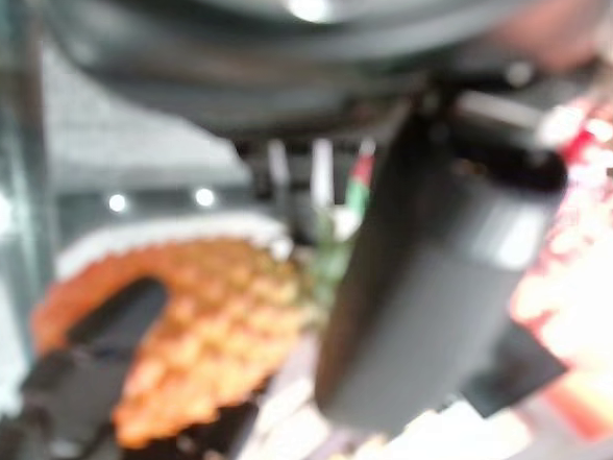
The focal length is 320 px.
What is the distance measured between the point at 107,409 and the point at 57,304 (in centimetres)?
5.6

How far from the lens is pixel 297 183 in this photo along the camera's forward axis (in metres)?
0.15

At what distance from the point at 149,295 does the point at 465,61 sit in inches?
5.35

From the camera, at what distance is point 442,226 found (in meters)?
0.07

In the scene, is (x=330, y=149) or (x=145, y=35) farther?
(x=330, y=149)

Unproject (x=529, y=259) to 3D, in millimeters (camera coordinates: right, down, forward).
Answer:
(51, 7, 71)

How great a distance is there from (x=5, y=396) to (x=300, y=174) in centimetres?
40.4

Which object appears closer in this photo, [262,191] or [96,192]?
[262,191]

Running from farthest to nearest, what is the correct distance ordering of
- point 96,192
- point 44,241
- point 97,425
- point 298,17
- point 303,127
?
point 96,192
point 44,241
point 97,425
point 303,127
point 298,17

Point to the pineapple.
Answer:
(186,330)

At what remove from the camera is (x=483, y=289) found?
0.244ft

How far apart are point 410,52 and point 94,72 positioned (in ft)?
0.21

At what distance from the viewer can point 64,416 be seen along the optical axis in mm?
108

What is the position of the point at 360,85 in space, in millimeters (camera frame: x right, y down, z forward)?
(12, -31, 68)

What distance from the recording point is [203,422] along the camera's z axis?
169mm

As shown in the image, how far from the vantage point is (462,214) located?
0.07m

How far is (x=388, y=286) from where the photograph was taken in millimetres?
82

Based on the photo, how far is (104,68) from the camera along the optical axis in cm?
6.6
